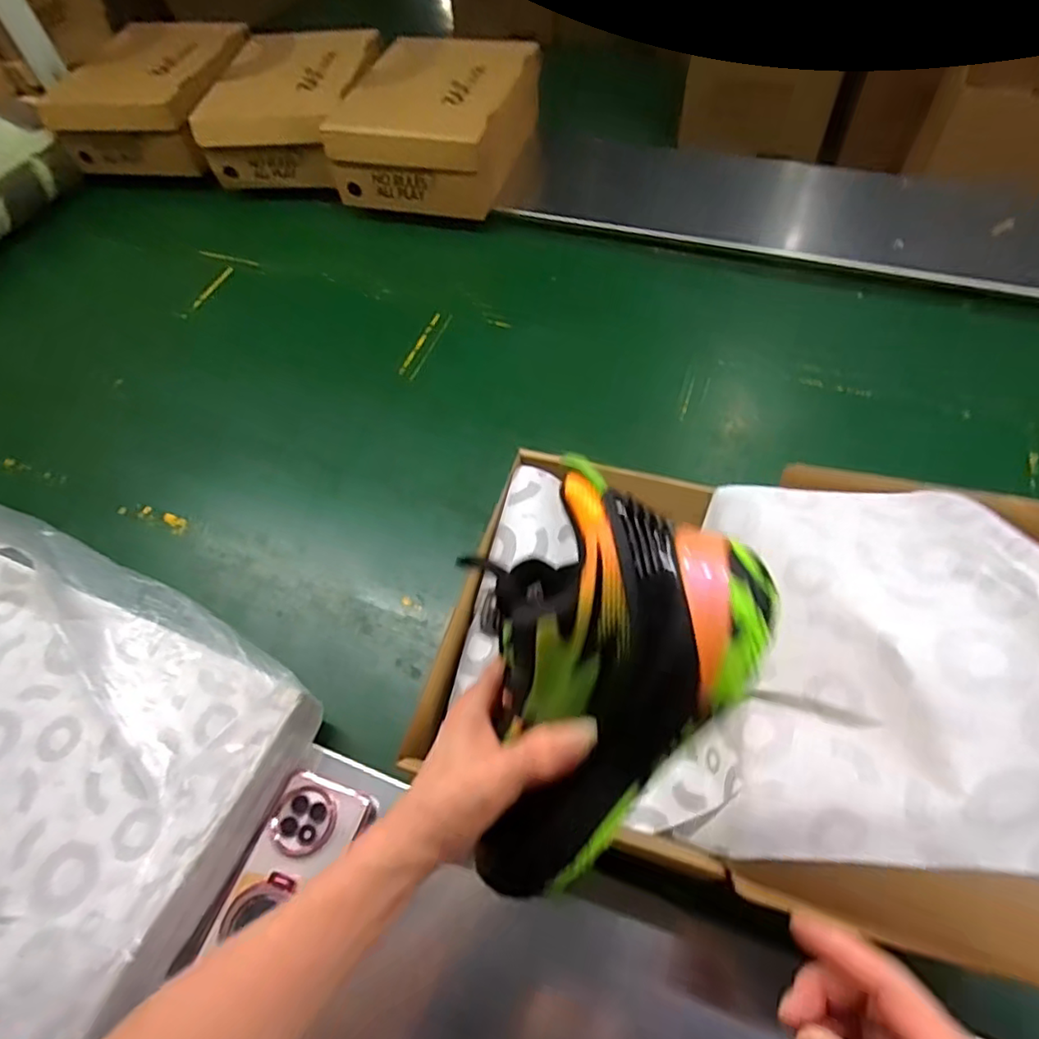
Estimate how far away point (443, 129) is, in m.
0.930
